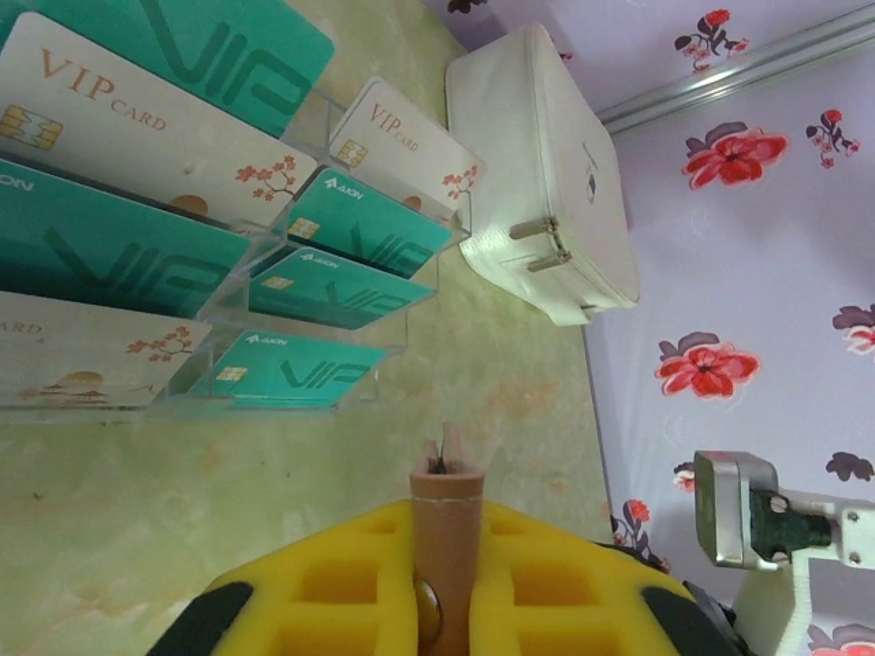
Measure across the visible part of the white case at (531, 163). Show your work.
Real size: about 27.1 cm
Edges: (508, 35), (560, 324)
Size in the image = sqrt((560 - 508)^2 + (324 - 35)^2) = 294 px
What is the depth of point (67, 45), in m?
0.12
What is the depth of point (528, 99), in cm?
44.1
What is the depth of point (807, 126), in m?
0.65
